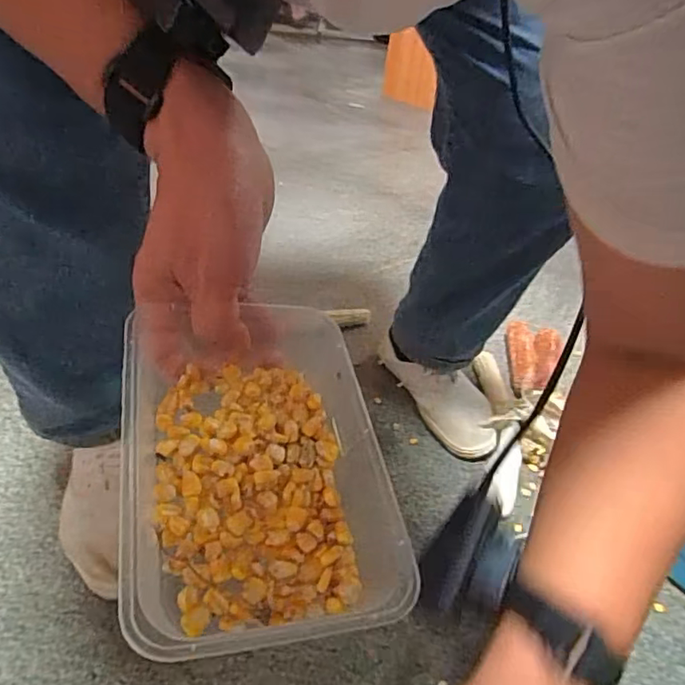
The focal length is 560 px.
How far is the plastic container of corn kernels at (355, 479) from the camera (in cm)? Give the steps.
Edge pixels: (264, 303), (264, 649)
Actual size ≈ 16.2 cm
Size in the image = 649 - 303 = 346 px
Distance = focal length * actual size / size in the image = 560 * 16.2 / 346 = 26.2 cm
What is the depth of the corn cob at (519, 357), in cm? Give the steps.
Edge pixels: (519, 320), (519, 394)
Actual size ≈ 11.6 cm
Size in the image = 394 - 320 = 74 px
Distance = focal length * actual size / size in the image = 560 * 11.6 / 74 = 87.8 cm
